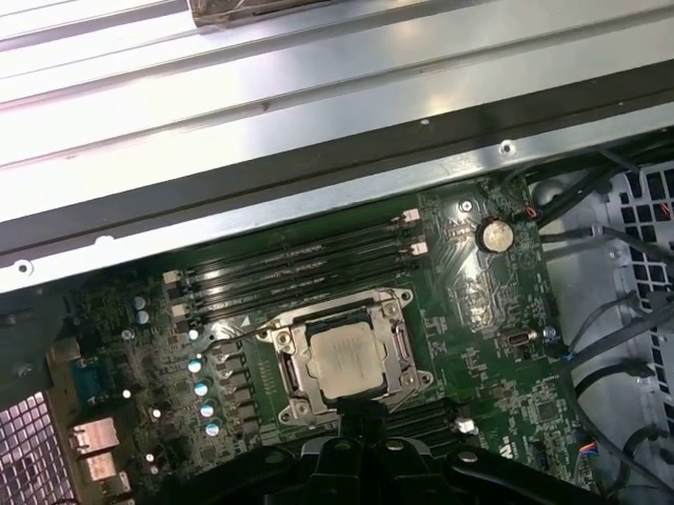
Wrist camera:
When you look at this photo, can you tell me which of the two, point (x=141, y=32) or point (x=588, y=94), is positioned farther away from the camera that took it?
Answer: point (x=141, y=32)
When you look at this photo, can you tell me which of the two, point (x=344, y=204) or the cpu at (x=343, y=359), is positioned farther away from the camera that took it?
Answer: cpu at (x=343, y=359)
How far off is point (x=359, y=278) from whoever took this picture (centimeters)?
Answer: 26.8
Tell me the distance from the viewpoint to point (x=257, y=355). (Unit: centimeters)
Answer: 26.9
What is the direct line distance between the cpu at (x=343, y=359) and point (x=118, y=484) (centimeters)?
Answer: 15.7
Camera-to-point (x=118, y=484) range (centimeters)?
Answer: 25.1
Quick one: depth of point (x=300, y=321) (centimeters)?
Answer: 26.5
